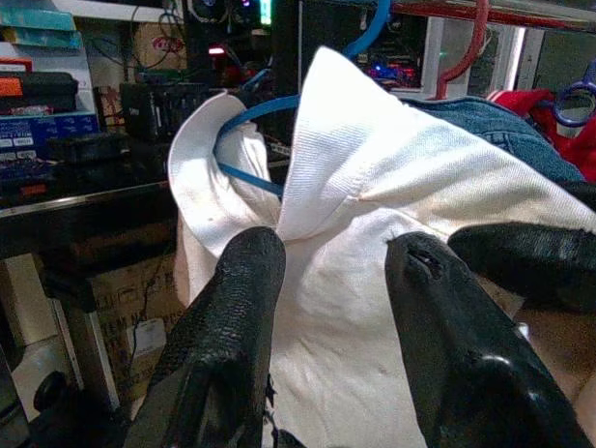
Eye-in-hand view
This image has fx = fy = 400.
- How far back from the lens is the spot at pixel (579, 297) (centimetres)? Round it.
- ~12 centimetres
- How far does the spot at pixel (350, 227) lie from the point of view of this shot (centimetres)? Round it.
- ~14 centimetres
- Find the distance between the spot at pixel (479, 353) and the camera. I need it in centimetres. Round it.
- ~6 centimetres
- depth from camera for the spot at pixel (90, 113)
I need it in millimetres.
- ~884 millimetres
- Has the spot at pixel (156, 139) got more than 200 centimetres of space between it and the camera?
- no
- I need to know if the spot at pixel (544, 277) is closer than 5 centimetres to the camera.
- no
